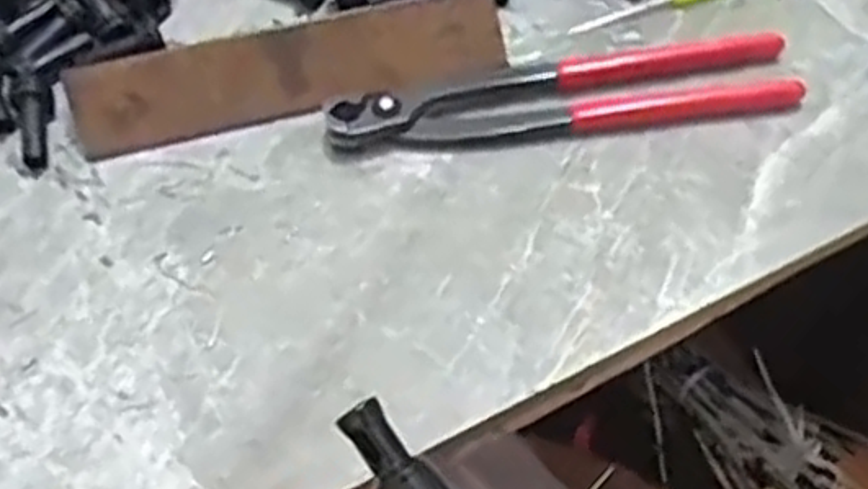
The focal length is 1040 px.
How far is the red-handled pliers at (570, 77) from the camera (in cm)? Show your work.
Edge pixels: (324, 121), (778, 56)
Actual span parallel to the image plane ~ 19.4 cm
Span in pixels = sqrt((778 - 324)**2 + (121 - 56)**2) = 459 px
Depth = focal length * actual span / span in pixels = 1040 * 19.4 / 459 = 44.0 cm
